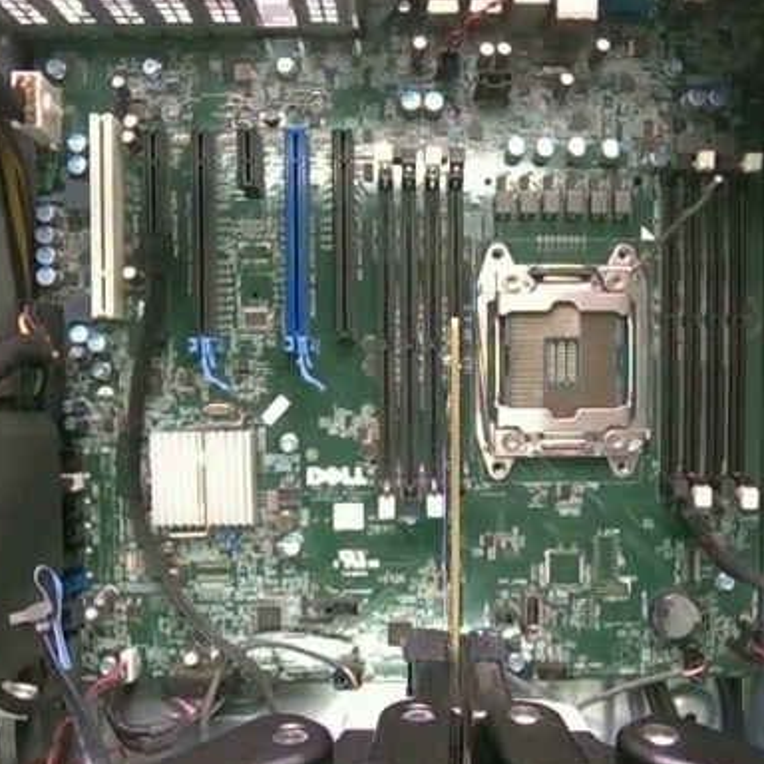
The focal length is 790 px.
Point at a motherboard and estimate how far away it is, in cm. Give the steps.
Location: (542, 367)
Endpoints: (68, 336), (763, 336)
Span in the image = 763 - 68 = 695 px
Real span ~ 30.7 cm
Depth = focal length * real span / span in the image = 790 * 30.7 / 695 = 34.9 cm
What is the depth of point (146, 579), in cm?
35.2
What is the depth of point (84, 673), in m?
0.35
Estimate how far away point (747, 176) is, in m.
0.35
